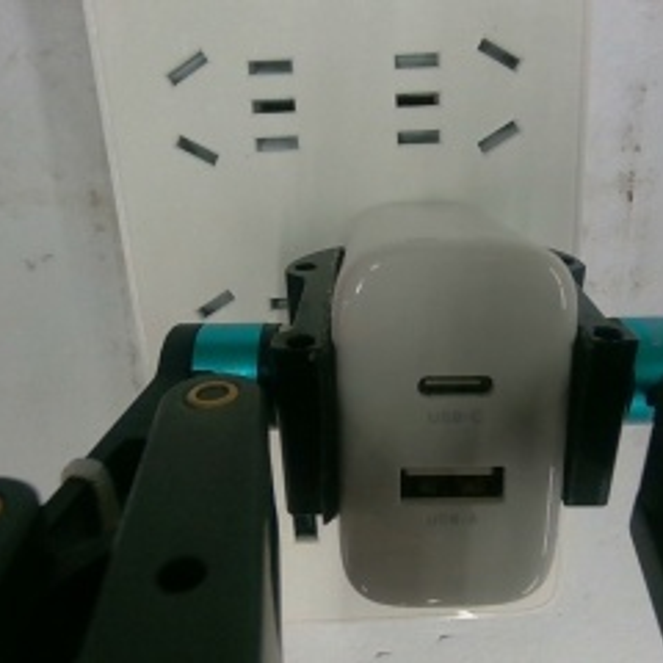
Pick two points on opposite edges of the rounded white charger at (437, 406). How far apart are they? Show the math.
Real size: about 3.3 cm
Edges: (339, 397), (565, 419)
Size in pixels = sqrt((565 - 339)^2 + (419 - 397)^2) = 227 px
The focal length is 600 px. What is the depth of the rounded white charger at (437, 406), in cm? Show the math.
Depth = focal length * real size / size in pixels = 600 * 3.3 / 227 = 8.7 cm
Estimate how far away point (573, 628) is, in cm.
16.9
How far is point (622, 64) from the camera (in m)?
0.128
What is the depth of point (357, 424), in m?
0.088
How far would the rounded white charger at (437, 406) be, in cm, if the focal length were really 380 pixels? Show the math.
Depth = focal length * real size / size in pixels = 380 * 3.3 / 227 = 5.5 cm
